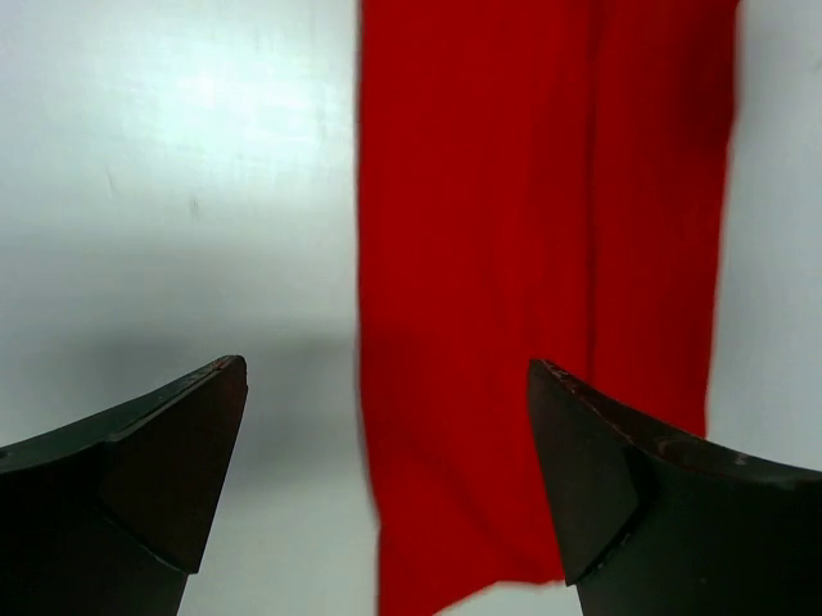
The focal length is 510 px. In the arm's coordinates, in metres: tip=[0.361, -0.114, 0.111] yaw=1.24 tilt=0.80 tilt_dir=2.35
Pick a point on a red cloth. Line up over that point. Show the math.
Red cloth: pixel (543, 137)
Spot straight below the gripper: (305, 313)
Error right in the image ≈ 0.117 m
Error up in the image ≈ 0.082 m
Image right, in the arm's axes = (cos(yaw), sin(yaw)) = (cos(1.24), sin(1.24)) = (0.325, 0.946)
Image up, in the arm's axes = (-sin(yaw), cos(yaw)) = (-0.946, 0.325)
Move = error right × image right + error up × image up = 0.117 × (0.325, 0.946) + 0.082 × (-0.946, 0.325) = (-0.040, 0.137) m
Goal = tip + move = (0.361, -0.114) + (-0.040, 0.137) = (0.321, 0.023) m
Distance to move = √((-0.040)² + 0.137²) = 0.143 m
Lined up to begin with (within 0.02 m)? 0.143 ≥ 0.02, so no
